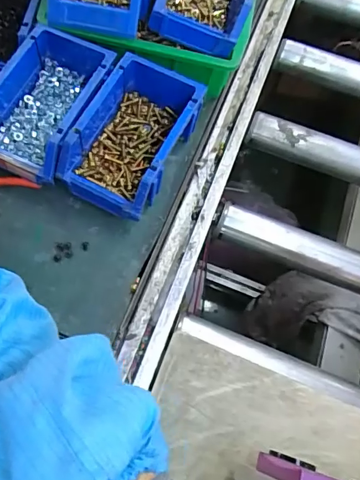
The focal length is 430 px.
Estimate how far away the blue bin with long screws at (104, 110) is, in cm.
46.9
